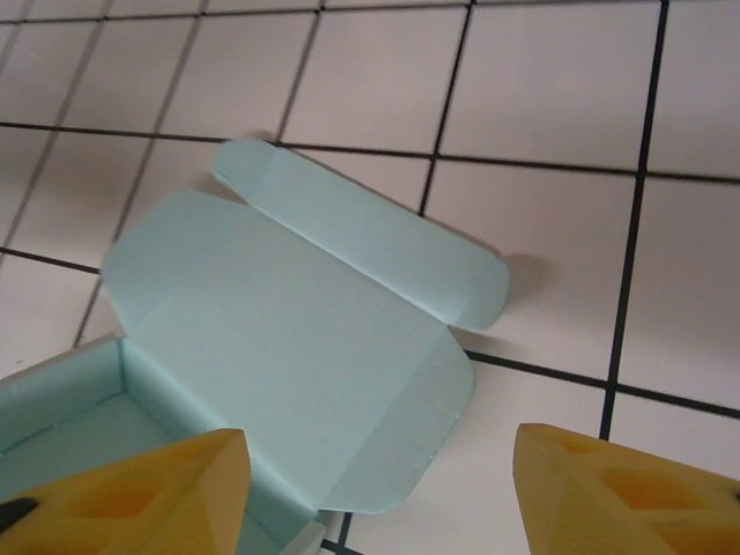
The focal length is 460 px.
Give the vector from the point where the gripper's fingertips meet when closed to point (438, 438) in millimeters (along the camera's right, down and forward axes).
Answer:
(29, 36, 112)

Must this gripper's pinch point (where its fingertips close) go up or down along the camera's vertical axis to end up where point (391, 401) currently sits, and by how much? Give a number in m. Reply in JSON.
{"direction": "down", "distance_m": 0.022}

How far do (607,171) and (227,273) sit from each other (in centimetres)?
20.8

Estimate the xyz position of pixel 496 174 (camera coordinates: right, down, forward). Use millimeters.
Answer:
(65, -56, 234)

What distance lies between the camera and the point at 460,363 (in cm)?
21.4

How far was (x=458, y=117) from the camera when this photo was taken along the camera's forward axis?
249 mm

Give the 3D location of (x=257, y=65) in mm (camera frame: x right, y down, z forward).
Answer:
(-75, -145, 303)

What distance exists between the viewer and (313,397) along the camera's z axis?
0.709ft

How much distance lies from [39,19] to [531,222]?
0.451 meters

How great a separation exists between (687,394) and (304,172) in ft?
0.715

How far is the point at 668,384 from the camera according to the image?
0.615 ft

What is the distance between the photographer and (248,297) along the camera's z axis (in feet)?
0.845

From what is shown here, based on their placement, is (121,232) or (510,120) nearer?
(510,120)

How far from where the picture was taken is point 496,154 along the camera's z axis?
237 millimetres

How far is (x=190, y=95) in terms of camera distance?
1.034 feet

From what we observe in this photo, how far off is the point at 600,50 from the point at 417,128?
10.1 centimetres

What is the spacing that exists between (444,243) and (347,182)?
6.8cm

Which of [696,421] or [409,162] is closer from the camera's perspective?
[696,421]

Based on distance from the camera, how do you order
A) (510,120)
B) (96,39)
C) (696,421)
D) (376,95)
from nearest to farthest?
(696,421) < (510,120) < (376,95) < (96,39)

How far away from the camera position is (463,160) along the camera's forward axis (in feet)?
0.791

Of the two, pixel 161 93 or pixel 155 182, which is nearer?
pixel 155 182

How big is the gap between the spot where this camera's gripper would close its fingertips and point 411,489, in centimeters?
12.2

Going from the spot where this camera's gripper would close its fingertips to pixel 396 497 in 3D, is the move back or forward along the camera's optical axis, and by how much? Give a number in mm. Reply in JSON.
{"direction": "forward", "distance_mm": 99}

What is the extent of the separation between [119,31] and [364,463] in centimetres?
37.4

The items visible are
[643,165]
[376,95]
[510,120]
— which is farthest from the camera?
[376,95]

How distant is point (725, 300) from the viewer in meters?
0.189

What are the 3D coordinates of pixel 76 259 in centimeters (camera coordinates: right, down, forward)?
(-19.8, -1.5, 30.6)
